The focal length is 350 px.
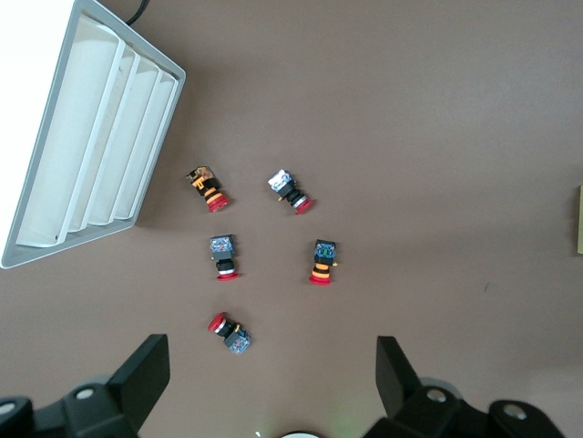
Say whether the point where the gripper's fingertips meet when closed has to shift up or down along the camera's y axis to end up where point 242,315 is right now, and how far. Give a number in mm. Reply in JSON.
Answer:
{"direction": "down", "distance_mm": 110}

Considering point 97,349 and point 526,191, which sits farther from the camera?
point 97,349

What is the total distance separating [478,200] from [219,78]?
493 millimetres

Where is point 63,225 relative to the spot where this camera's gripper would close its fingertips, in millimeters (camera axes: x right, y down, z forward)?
(-262, -59, 249)

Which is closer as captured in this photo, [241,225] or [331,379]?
[241,225]

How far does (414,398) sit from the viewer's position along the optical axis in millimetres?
107

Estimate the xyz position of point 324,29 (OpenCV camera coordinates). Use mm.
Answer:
(50, -317, 577)

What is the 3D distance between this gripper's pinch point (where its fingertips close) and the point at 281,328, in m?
0.514

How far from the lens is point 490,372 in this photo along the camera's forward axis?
26.09 inches

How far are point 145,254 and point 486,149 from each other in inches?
24.81

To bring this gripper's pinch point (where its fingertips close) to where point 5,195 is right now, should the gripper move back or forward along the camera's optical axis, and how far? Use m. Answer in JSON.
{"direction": "forward", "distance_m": 0.170}

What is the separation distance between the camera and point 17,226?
34.8 centimetres

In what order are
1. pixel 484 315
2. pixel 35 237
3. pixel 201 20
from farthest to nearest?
pixel 484 315
pixel 201 20
pixel 35 237

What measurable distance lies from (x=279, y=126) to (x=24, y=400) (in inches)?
21.57

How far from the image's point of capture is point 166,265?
0.646 meters

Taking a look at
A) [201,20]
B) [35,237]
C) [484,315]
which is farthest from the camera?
[484,315]

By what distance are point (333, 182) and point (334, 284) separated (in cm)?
18.5

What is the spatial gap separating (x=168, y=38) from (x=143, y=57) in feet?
0.560

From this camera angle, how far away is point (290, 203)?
605 millimetres

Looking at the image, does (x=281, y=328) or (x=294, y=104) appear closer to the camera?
(x=294, y=104)

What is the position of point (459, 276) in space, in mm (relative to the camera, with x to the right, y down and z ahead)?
(299, 96, 636)

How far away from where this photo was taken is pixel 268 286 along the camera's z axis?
0.647 meters

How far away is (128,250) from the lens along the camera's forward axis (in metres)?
0.643

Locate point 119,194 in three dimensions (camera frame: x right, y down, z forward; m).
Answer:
(-0.268, -0.043, 0.539)

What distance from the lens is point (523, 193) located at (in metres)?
0.610

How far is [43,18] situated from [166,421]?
693 mm

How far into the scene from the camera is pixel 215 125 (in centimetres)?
60.4
